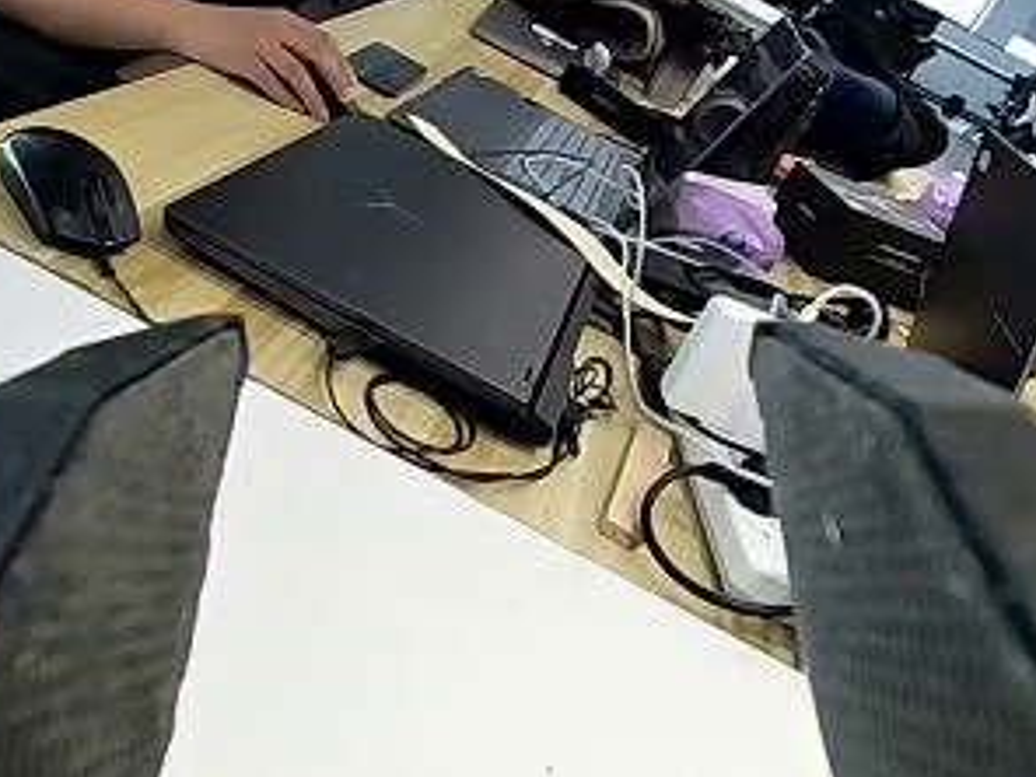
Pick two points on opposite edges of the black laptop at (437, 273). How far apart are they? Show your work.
True size ≈ 24.3 cm
Opposite edges: (253, 166), (571, 351)
Size in the image = √((571 − 253)² + (351 − 166)²) = 368 px
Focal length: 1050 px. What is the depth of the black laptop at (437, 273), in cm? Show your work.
Distance = focal length × true size ÷ size in the image = 1050 × 24.3 ÷ 368 = 69.3 cm
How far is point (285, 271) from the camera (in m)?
0.603
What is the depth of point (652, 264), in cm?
92.6
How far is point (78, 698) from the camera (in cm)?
6.9
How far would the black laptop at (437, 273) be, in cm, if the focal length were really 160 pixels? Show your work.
Distance = focal length × true size ÷ size in the image = 160 × 24.3 ÷ 368 = 10.6 cm
